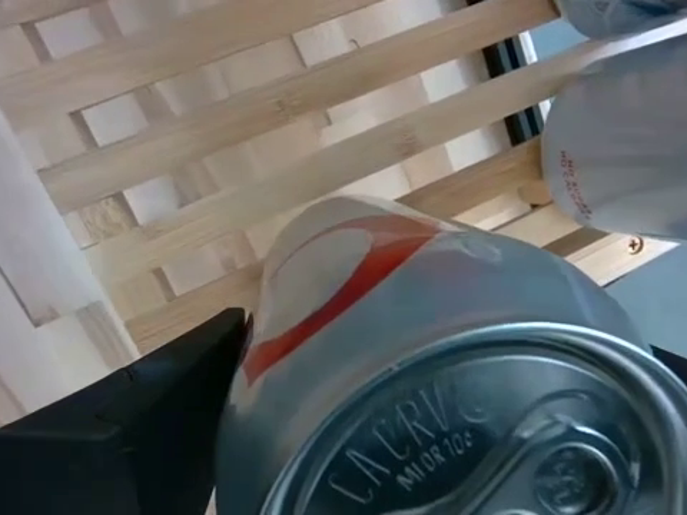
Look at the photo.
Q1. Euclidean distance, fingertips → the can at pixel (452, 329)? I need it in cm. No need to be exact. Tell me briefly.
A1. Estimated at 5cm.

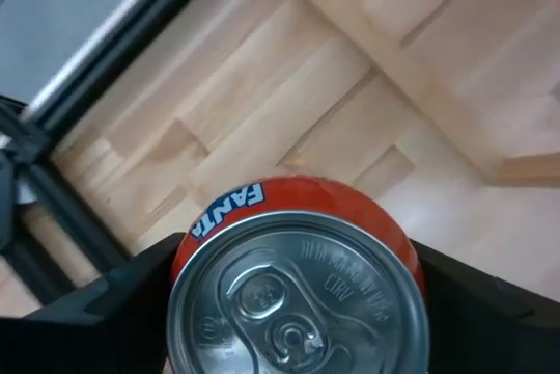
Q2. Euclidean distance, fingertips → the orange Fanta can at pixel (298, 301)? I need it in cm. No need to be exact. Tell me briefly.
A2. Estimated at 4cm.

